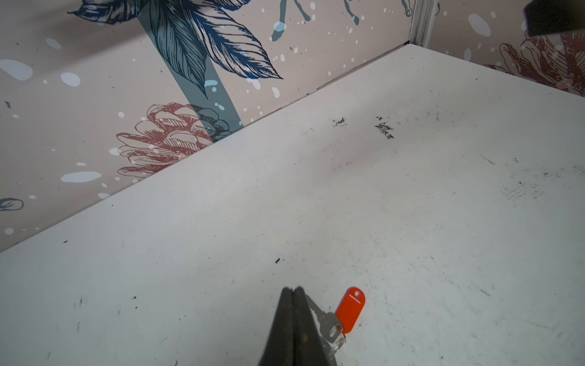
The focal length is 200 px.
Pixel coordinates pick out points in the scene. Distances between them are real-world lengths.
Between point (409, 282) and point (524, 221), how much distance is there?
165mm

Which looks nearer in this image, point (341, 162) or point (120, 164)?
point (341, 162)

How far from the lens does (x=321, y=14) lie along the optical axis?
484 millimetres

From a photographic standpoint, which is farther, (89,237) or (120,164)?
(120,164)

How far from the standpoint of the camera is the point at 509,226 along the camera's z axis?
0.26 meters

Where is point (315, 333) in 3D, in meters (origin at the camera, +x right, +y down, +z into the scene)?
(0.008, 0.048, 0.068)

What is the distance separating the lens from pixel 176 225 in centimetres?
37.6

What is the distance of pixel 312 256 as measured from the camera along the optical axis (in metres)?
0.29

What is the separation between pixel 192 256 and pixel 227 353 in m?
0.14

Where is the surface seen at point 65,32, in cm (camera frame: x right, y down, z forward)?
(-36.6, -22.1, 33.2)

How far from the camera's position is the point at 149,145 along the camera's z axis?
0.48 meters

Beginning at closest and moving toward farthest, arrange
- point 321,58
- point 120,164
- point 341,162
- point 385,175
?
point 385,175, point 341,162, point 120,164, point 321,58

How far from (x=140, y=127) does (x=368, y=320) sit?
0.54 metres

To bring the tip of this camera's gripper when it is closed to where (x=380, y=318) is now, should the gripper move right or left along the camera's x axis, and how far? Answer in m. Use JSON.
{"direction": "right", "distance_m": 0.100}

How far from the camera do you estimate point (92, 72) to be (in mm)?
372

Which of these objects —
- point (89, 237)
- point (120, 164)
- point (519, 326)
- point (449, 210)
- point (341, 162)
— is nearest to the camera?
point (519, 326)

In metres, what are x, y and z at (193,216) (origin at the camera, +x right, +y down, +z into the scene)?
(-0.179, 0.066, 0.379)

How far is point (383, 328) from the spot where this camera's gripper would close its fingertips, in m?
0.19

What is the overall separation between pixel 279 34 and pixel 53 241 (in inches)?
24.84

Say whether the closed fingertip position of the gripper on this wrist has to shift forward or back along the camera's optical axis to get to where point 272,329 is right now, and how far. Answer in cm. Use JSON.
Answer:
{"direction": "back", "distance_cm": 2.4}

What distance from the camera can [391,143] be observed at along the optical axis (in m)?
0.38

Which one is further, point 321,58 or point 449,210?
point 321,58

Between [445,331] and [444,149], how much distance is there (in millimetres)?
256

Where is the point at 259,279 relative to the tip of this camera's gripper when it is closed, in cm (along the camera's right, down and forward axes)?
(-4.3, 8.0, 19.0)

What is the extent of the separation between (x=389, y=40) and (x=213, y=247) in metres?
0.68

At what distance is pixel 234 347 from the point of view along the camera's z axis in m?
0.24

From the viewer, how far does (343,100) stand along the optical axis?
0.49 metres
